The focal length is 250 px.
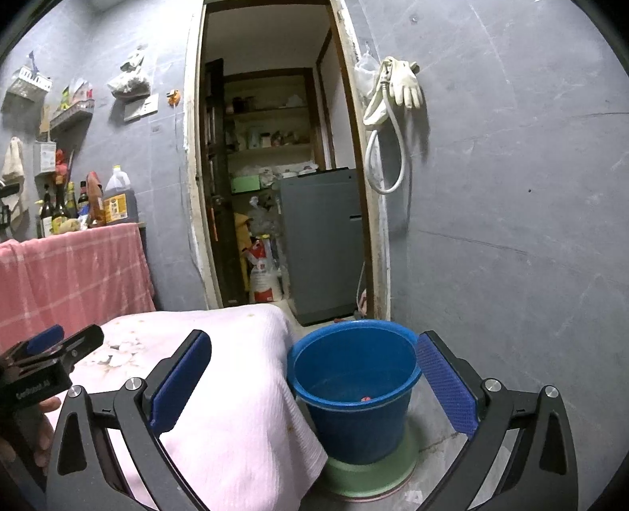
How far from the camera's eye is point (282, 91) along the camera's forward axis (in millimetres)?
1948

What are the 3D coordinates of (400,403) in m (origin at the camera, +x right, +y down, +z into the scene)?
(0.149, 0.252, 0.348)

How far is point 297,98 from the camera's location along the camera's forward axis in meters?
1.958

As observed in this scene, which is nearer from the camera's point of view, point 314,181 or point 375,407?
point 375,407

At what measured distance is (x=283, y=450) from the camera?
0.695 feet

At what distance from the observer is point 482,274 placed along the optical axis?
1.895 feet

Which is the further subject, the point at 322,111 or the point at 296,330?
the point at 322,111

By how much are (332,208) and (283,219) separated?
0.269 meters

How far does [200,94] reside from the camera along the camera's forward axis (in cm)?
81.0

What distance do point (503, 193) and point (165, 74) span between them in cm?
128.5

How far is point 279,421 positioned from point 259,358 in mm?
96

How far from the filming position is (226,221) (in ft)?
5.428

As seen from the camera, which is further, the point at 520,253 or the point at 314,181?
the point at 314,181

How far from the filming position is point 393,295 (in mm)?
1046

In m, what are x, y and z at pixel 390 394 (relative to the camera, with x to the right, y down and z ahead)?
(0.115, 0.207, 0.314)

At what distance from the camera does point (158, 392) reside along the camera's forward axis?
0.060 metres

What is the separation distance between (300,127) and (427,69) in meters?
1.648

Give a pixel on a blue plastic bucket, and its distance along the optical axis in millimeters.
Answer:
(355, 390), 578 millimeters
